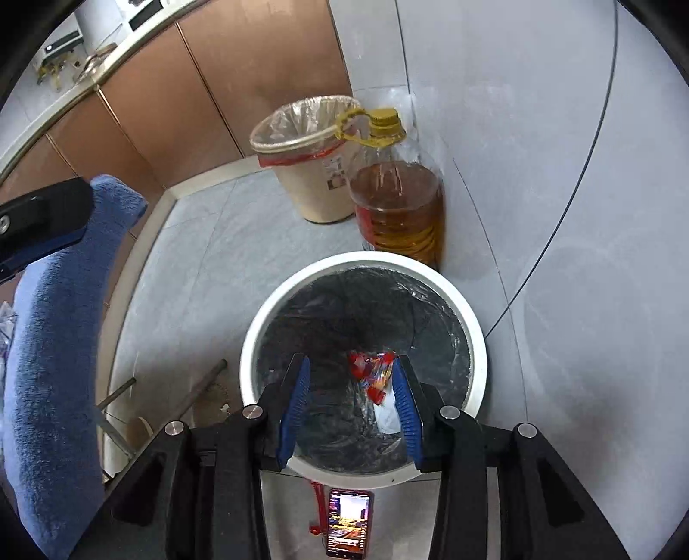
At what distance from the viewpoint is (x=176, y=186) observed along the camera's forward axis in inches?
37.20

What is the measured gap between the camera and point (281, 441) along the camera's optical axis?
68 millimetres

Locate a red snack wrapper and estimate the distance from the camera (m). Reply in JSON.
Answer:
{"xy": [370, 371], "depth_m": 0.391}

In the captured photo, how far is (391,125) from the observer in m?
0.310

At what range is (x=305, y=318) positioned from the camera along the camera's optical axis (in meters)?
0.331

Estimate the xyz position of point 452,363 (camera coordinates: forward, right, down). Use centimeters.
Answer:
(26.4, 11.0, 7.4)

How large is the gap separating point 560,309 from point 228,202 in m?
1.016

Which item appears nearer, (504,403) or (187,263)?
(504,403)

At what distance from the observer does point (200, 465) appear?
0.060 metres

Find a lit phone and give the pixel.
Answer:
(349,528)

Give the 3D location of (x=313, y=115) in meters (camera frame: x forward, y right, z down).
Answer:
(0.593, -0.097, -0.480)

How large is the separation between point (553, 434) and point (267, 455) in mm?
167

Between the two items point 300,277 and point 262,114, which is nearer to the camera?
point 300,277

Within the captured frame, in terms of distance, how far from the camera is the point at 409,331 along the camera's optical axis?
0.380 metres

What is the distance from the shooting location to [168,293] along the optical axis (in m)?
0.727

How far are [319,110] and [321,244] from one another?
0.377 m

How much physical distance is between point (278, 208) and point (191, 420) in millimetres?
658

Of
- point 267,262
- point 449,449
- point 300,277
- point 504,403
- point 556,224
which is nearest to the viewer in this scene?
point 449,449

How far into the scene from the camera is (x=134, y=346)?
66.0 centimetres
